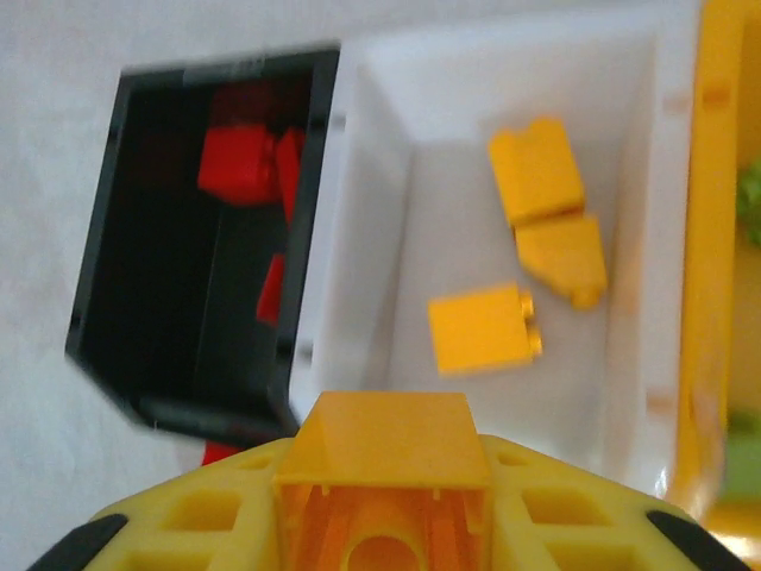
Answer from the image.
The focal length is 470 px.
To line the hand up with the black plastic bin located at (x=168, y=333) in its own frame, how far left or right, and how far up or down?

left: 0.12 m; down: 0.06 m

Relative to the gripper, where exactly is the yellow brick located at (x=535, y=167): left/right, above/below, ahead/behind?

right: 0.06 m; up: 0.03 m; forward: 0.13 m

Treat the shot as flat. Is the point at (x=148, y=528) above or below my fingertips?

below

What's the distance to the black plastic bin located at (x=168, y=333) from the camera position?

0.26 m

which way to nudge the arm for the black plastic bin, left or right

left

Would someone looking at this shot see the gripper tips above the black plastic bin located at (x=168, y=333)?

no

